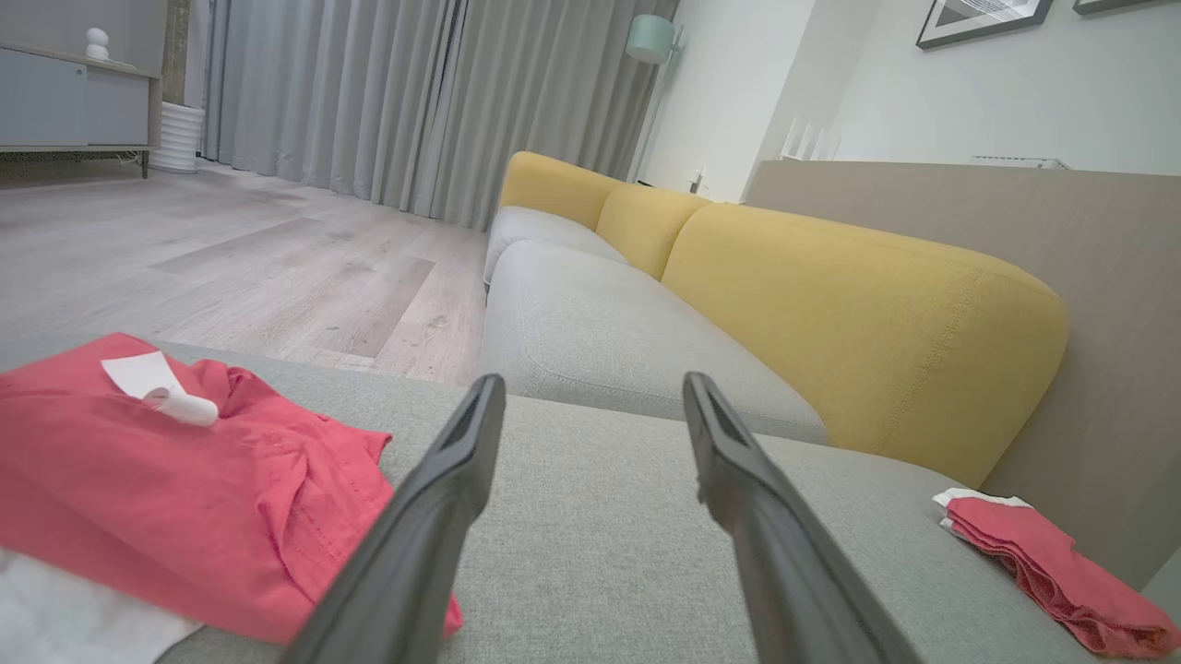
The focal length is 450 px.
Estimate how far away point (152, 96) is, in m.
1.98
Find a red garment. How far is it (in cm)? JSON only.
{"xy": [210, 517], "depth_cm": 16.9}
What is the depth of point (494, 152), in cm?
332.5
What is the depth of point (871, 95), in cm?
165.7
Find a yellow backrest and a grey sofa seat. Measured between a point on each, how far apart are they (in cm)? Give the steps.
Yellow backrest: pixel (908, 330), depth ≈ 72.6 cm
Grey sofa seat: pixel (596, 339), depth ≈ 72.0 cm
Difference in the image plane ≈ 51.0 cm
Depth difference = 72.6 - 72.0 = 0.6 cm
Distance = √(difference in the image plane² + depth difference²) = √(51.0² + 0.6²) = 51.0 cm
